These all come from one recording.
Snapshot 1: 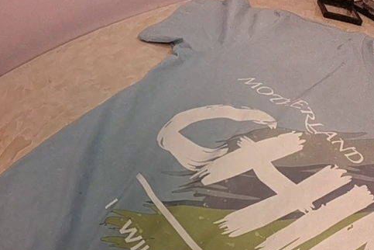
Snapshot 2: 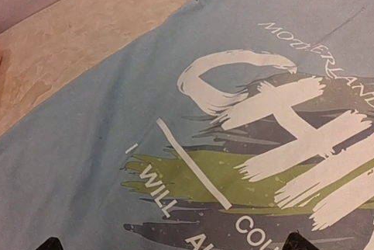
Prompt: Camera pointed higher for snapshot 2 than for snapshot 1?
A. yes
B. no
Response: B.

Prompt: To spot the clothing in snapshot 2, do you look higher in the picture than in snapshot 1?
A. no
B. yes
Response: B.

